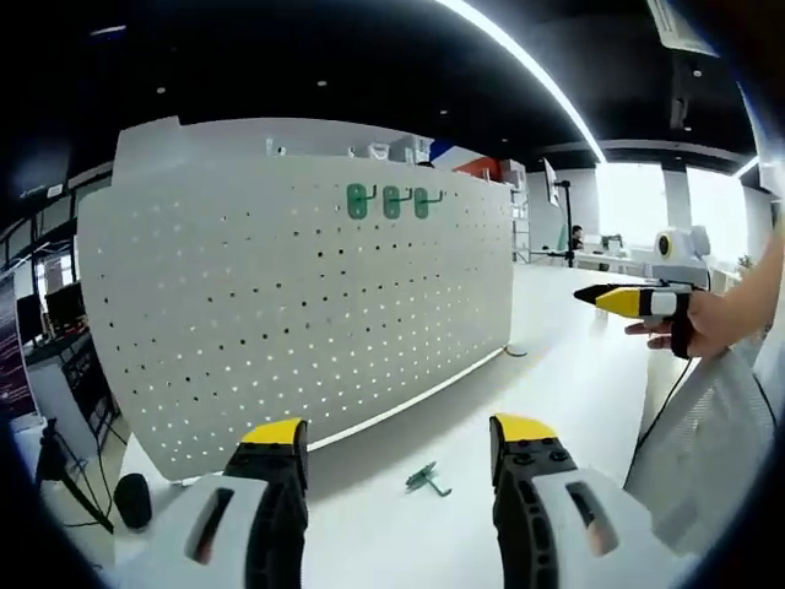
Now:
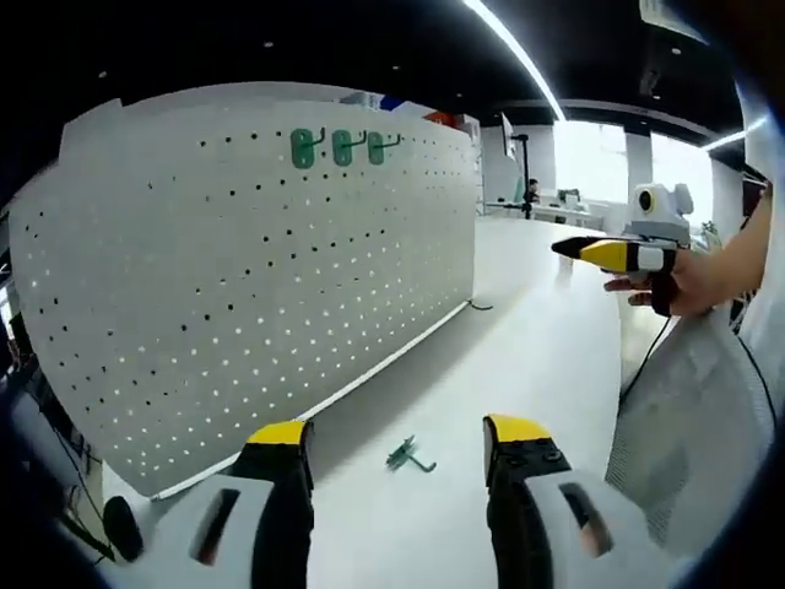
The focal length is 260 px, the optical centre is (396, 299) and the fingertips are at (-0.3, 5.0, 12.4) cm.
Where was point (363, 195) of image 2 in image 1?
[409, 246]
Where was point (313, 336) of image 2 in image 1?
[356, 366]
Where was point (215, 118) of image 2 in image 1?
[281, 167]
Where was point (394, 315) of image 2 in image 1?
[431, 356]
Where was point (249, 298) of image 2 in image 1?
[303, 326]
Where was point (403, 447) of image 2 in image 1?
[424, 471]
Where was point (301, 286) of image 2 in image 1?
[349, 321]
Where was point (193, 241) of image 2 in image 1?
[258, 270]
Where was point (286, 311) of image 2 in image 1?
[334, 340]
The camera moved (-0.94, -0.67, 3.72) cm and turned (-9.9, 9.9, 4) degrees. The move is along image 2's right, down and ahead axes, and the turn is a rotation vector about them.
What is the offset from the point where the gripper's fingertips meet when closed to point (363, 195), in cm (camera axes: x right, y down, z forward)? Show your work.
Match in image 1: (409, 246)
Lens distortion: small
Corrected for the turn = (409, 246) rotated by (9.9, -9.9, -4) degrees = (358, 197)
Disparity in x = 358 - 363 = -5 px, too small to triangulate
Depth by eye: about 29.2 cm
Right of the camera: about -3.9 cm
Down from the camera: about -12.4 cm
Offset = (right, down, depth) - fingertips = (-3.9, -12.4, 29.2) - (-0.3, 5.0, 12.4) = (-3.6, -17.4, 16.8) cm
Is that point where the fingertips would close? no
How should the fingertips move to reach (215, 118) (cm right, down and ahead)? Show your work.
Match in image 1: (281, 167)
Lens distortion: too large to triangulate
Depth by eye: about 14.3 cm
Right of the camera: about -15.9 cm
Down from the camera: about -15.9 cm
Offset = (right, down, depth) - fingertips = (-15.9, -15.9, 14.3) - (-0.3, 5.0, 12.4) = (-15.6, -20.9, 1.9) cm
Is that point where the fingertips would close? no
